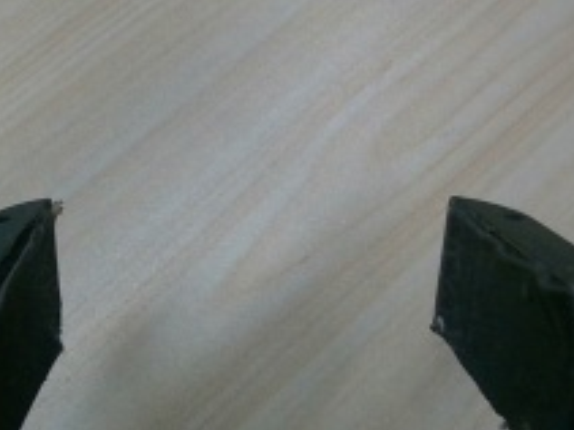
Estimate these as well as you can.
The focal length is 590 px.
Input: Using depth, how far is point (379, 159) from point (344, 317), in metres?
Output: 0.039 metres
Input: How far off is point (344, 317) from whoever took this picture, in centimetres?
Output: 13.0 centimetres
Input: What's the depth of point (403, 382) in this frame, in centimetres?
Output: 12.6 centimetres
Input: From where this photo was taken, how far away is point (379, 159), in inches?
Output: 5.7 inches
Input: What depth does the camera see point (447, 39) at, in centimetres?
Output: 16.0 centimetres
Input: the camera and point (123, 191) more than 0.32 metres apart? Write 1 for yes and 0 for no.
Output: 0
